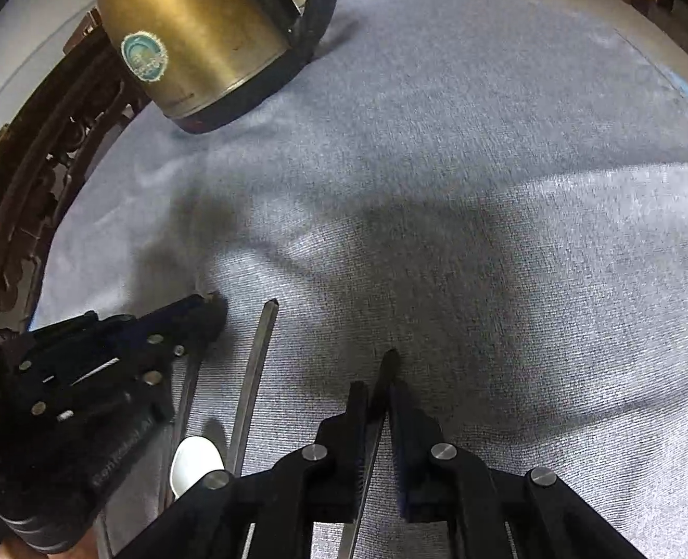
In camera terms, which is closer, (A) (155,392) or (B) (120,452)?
(B) (120,452)

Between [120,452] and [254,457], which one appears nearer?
[120,452]

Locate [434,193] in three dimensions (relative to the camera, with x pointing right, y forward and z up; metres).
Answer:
(0.046, 0.156, 0.045)

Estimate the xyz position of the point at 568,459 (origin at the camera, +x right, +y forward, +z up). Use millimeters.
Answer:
(93, 93, -74)

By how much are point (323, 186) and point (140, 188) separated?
0.758 feet

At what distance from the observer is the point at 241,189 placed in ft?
0.688

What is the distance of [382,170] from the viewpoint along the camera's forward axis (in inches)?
6.79

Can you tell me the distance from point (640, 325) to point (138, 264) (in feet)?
1.121

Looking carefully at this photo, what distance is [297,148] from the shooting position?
204 mm

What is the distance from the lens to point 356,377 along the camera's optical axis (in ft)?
0.455

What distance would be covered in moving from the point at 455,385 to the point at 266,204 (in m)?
0.151

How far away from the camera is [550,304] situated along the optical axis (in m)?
0.118

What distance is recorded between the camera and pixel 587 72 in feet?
0.494

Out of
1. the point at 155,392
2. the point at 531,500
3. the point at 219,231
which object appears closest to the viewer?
the point at 531,500

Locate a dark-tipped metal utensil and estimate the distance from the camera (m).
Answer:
(345, 549), 0.106 m

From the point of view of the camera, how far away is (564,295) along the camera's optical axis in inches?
4.61

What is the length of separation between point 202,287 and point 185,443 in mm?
96

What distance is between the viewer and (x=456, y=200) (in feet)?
0.495

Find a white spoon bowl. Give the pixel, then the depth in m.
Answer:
(195, 464), 0.135 m
